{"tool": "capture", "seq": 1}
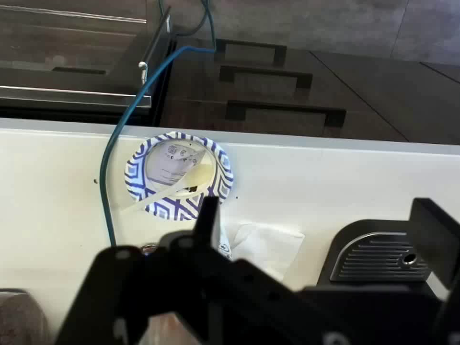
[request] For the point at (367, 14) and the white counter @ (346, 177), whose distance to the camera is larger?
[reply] point at (367, 14)
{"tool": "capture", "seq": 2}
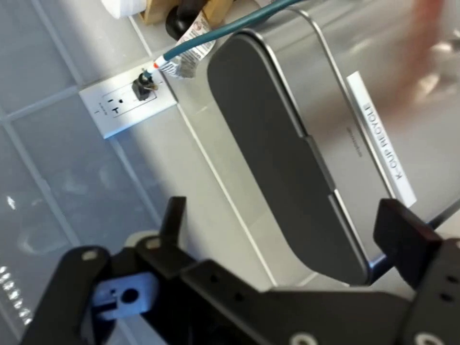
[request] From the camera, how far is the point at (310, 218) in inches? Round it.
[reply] 13
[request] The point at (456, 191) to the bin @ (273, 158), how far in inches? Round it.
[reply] 7
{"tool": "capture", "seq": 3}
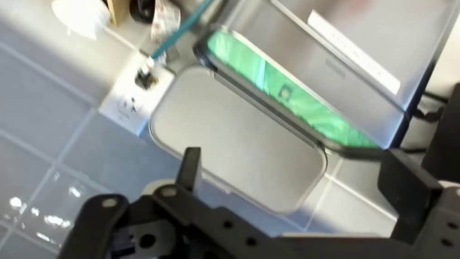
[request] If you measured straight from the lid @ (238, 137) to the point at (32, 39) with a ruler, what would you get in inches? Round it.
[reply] 14
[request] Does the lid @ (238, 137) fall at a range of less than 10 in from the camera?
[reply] No
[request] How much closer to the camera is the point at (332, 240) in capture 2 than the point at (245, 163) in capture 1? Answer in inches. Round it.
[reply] 9
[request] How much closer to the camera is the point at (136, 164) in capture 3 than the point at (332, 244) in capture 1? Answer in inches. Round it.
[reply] 3
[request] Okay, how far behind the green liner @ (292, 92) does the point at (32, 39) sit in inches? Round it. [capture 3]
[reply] 7
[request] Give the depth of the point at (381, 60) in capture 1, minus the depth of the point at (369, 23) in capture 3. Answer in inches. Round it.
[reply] 58
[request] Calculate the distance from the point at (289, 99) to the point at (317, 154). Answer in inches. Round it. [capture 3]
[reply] 12
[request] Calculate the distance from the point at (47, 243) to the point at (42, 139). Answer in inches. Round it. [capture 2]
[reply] 5
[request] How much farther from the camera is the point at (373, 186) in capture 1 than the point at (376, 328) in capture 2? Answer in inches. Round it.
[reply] 18
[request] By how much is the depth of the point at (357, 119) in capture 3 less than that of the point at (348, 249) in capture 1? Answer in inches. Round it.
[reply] 9
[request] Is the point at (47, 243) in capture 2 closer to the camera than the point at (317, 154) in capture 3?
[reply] Yes
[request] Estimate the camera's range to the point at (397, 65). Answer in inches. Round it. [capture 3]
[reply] 14
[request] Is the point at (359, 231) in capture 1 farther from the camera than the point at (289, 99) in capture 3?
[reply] Yes
